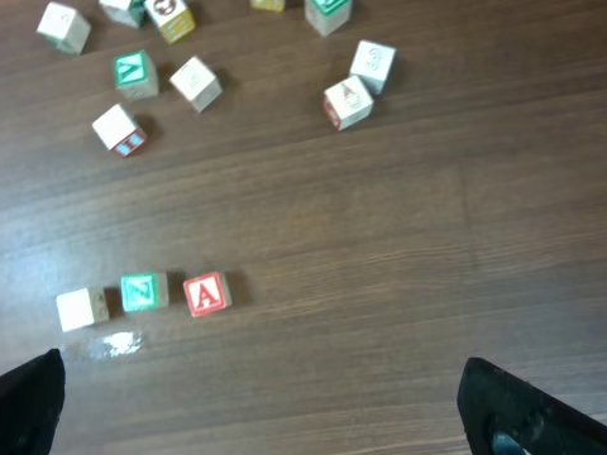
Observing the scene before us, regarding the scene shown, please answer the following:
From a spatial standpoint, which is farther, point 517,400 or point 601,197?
point 601,197

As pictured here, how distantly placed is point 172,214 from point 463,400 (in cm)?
31.5

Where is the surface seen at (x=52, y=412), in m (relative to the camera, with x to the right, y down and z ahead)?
(-0.056, 0.041, 0.086)

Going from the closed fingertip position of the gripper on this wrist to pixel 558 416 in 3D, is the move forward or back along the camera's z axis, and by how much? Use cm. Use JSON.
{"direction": "back", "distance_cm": 2.4}

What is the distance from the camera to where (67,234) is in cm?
36.4

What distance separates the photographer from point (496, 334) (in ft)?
1.163

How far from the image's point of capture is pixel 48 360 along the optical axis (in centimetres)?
8.5

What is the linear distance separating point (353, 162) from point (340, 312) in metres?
0.132

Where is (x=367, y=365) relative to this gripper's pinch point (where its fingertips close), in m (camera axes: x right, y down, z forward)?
(0.063, 0.082, 0.257)

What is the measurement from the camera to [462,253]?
0.362 metres

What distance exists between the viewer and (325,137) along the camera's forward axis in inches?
14.72

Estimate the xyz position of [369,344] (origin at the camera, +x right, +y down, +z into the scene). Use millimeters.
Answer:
(55, 99, 353)

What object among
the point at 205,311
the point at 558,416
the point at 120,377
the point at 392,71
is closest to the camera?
the point at 558,416

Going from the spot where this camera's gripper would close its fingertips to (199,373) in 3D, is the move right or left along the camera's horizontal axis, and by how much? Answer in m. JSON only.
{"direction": "left", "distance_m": 0.081}

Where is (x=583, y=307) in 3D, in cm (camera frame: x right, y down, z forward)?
(22.7, 6.5, 35.7)

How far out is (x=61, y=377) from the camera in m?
0.089

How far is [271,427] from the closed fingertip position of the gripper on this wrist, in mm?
286

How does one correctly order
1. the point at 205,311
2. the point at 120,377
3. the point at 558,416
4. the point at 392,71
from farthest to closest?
the point at 392,71 → the point at 120,377 → the point at 205,311 → the point at 558,416

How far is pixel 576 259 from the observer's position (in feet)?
1.186

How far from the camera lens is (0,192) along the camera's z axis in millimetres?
369

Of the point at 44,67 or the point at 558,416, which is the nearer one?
the point at 558,416

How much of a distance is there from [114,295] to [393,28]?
35.5cm

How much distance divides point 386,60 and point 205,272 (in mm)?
239

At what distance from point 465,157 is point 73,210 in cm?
36.0

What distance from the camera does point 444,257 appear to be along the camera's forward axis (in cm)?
36.2

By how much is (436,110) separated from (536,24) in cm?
11.9

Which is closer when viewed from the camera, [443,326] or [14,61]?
[443,326]
